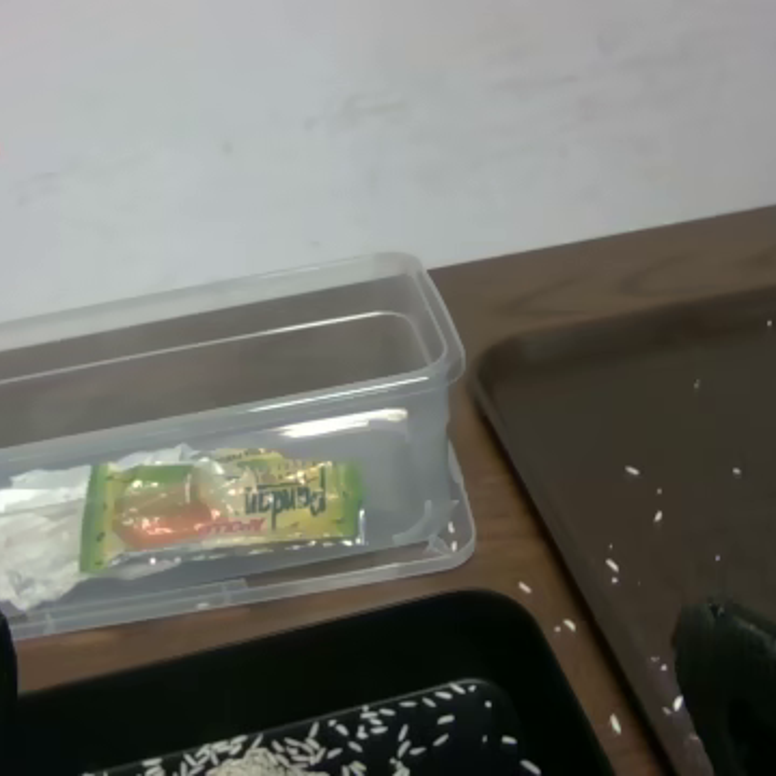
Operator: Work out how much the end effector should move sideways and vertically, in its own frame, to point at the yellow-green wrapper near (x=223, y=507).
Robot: left by 5.7 cm, then down by 13.0 cm
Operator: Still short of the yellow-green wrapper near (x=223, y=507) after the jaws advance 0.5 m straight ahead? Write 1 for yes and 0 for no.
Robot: 0
